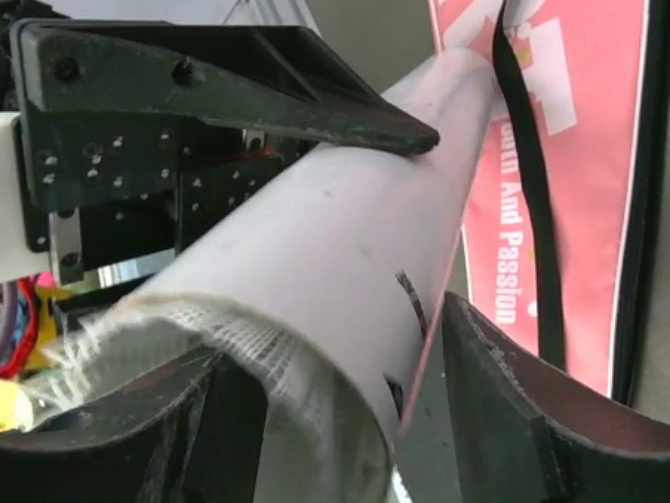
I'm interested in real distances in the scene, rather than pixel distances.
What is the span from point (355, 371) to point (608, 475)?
0.06 m

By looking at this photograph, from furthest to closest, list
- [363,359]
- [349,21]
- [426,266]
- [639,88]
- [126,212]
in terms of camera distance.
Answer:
1. [349,21]
2. [639,88]
3. [126,212]
4. [426,266]
5. [363,359]

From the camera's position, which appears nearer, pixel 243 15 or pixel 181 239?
pixel 181 239

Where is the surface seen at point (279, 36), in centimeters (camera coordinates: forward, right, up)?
(21.6, -2.1, 8.1)

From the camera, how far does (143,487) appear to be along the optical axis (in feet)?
0.21

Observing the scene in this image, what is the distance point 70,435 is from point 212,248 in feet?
0.19

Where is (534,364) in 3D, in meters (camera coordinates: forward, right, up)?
(0.098, 0.034, -0.019)

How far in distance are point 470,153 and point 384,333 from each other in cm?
14.8

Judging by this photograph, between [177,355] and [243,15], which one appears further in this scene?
[243,15]

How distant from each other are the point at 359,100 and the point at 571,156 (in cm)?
24.4

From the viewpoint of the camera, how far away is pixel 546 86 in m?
0.40

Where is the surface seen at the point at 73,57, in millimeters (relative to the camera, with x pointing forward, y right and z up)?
(167, -74, 55)

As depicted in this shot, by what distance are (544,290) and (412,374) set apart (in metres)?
0.30

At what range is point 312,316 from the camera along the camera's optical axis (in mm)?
105

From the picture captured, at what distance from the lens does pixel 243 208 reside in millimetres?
145

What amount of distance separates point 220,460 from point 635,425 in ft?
0.20

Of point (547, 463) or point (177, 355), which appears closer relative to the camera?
point (547, 463)

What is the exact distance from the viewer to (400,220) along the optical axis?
0.15 metres

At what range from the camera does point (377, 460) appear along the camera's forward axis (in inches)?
4.32

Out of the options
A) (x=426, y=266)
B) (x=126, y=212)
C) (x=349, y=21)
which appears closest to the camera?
(x=426, y=266)

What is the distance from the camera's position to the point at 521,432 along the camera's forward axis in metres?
0.08

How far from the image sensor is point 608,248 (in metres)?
0.37

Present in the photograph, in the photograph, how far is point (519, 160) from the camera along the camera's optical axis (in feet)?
1.35
